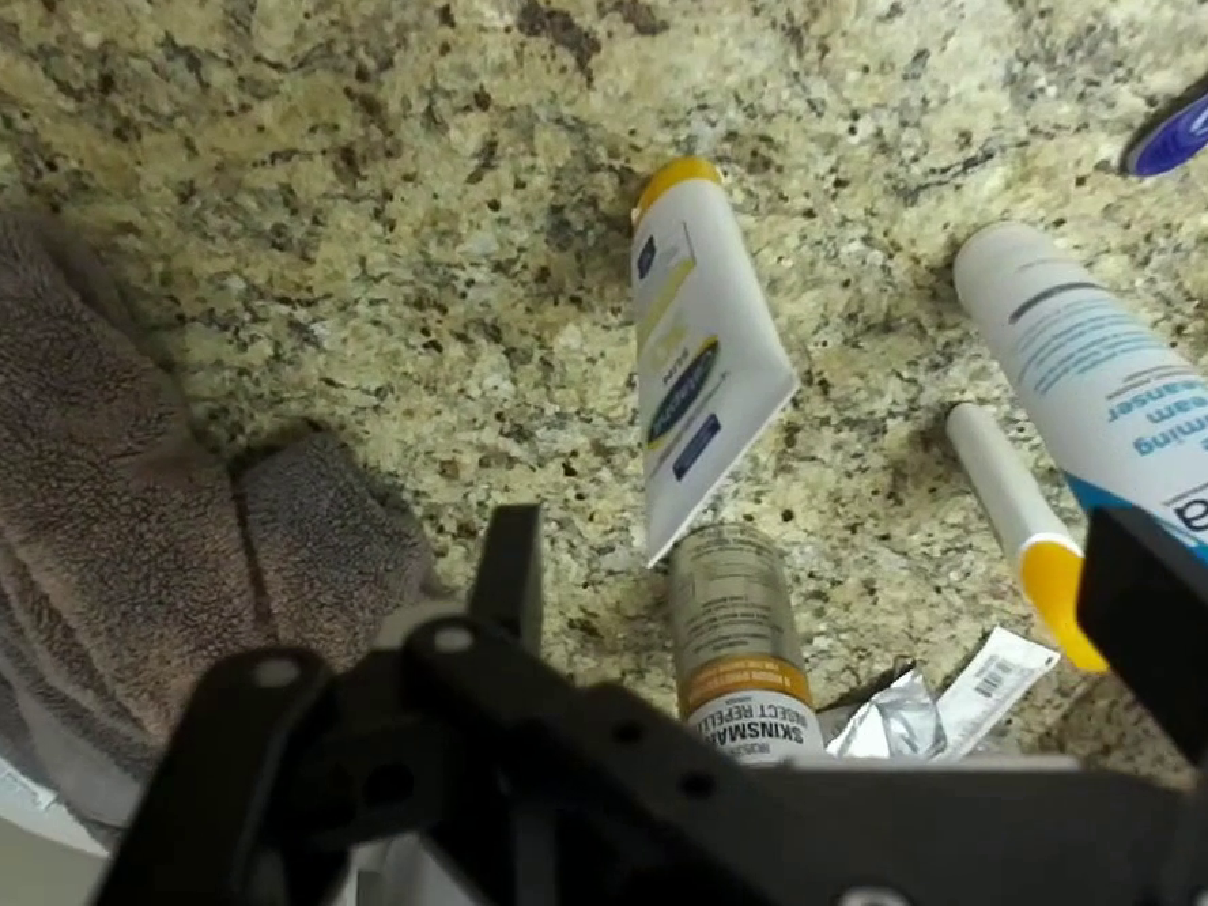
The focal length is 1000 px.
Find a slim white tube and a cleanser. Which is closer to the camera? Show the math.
Slim white tube: at (1014, 505), depth ≈ 34.8 cm
Cleanser: at (1176, 419), depth ≈ 25.5 cm
Comparison: 25.5 < 34.8
Answer: cleanser
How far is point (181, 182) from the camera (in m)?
0.34
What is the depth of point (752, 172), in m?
0.35
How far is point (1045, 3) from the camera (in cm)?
32.1
